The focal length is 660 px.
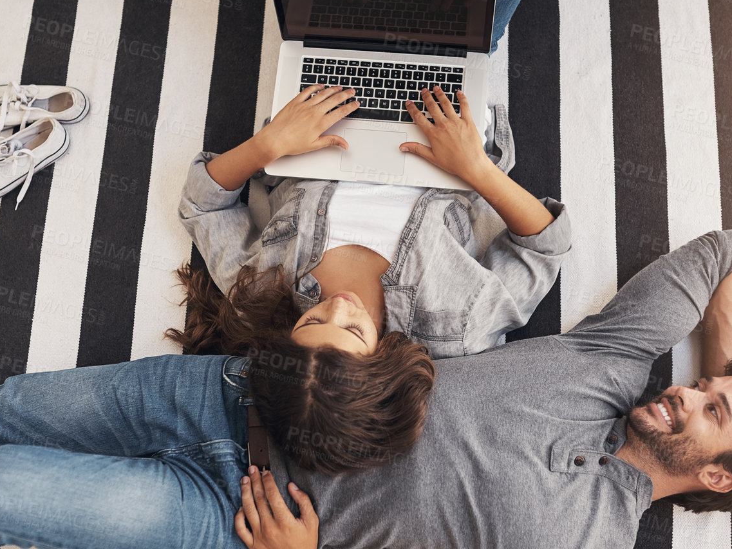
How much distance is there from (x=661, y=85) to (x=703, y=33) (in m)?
0.18

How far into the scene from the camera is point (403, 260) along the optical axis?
1.36 m

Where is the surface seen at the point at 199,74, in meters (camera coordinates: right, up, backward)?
(-0.43, 0.51, -1.68)

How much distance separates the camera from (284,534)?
4.18 ft

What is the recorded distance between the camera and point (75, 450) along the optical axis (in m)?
1.40

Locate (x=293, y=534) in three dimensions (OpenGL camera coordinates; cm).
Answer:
(-14, -49, -127)

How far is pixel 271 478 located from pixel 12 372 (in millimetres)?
707

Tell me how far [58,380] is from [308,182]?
661 millimetres

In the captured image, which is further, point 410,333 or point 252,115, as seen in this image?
point 252,115

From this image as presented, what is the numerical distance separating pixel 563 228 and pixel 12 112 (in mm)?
1348

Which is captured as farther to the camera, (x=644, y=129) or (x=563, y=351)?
(x=644, y=129)

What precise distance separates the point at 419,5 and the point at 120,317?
0.98m

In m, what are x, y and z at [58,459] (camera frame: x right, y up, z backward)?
(-0.58, -0.34, -1.24)

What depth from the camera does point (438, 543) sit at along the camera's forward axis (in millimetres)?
1277

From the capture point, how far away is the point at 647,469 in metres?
1.34

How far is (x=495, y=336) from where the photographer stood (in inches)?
56.5

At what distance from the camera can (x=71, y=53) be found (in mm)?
1689

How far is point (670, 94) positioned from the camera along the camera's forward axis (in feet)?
5.40

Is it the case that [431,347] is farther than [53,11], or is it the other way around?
[53,11]

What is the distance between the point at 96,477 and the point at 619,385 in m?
1.03

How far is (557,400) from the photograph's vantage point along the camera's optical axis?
1.31 m
